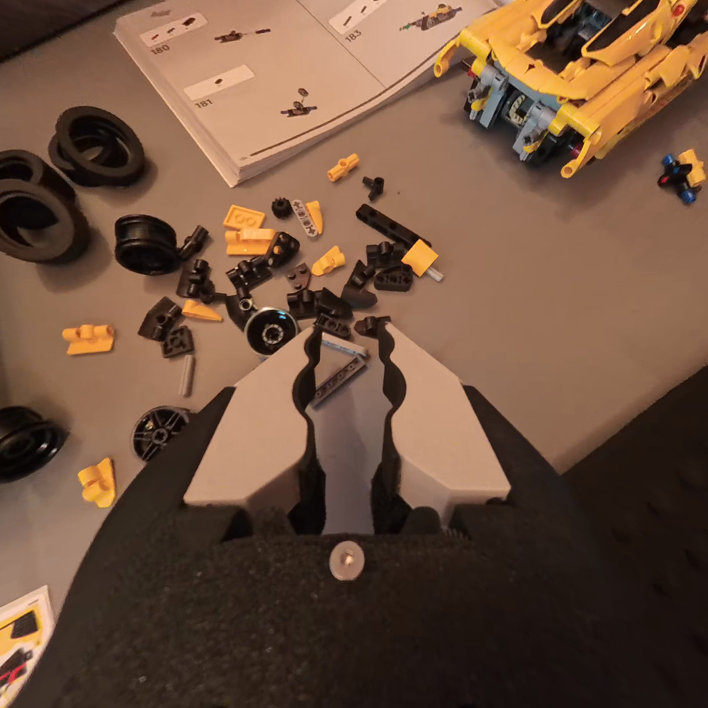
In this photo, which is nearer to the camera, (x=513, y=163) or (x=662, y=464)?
(x=662, y=464)

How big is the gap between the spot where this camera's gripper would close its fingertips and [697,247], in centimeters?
24.2

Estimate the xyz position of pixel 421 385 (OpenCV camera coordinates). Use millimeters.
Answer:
(22, 10, 95)

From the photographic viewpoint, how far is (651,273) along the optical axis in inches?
7.64

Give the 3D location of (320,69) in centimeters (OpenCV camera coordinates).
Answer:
(-2.6, -22.2, 23.2)

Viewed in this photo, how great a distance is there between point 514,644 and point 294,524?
0.132 metres

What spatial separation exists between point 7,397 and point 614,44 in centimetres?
39.4

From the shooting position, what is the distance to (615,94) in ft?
0.558

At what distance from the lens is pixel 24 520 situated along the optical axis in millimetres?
152

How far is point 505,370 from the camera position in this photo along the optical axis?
177 mm

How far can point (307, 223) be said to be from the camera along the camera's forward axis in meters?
0.199

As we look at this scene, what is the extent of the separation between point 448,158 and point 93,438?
28.9 centimetres

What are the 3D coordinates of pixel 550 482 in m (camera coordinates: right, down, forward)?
(0.044, 0.029, 0.066)

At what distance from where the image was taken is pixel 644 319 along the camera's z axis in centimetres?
18.5

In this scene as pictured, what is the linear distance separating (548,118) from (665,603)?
0.254 metres

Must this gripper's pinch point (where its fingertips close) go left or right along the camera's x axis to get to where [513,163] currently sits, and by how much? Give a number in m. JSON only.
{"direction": "right", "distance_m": 0.116}

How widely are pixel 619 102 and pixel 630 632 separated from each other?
24.8cm

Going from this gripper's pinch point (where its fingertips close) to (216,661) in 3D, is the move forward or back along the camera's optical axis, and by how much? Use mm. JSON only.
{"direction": "back", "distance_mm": 113}

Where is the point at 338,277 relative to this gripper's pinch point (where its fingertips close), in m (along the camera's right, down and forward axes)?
(-0.010, -0.035, 0.039)

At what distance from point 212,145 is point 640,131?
31.9 cm

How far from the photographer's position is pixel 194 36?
23.9cm

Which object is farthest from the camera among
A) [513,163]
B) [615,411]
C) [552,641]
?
[513,163]

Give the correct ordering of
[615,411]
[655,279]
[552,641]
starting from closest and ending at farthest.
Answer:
[552,641] → [615,411] → [655,279]

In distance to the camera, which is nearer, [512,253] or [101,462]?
[101,462]

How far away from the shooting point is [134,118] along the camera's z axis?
221mm

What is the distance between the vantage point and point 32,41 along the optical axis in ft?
0.766

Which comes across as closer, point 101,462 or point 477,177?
point 101,462
